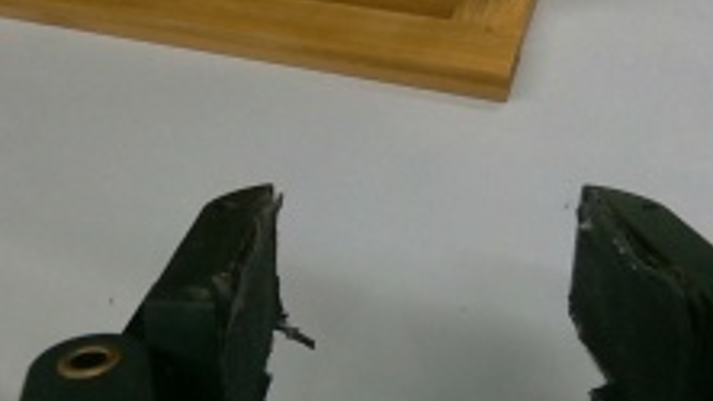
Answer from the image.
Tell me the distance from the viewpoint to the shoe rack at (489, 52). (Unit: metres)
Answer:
0.184 m
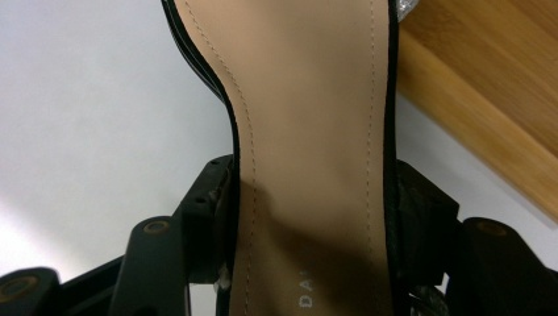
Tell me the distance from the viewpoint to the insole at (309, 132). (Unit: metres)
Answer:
0.082 m
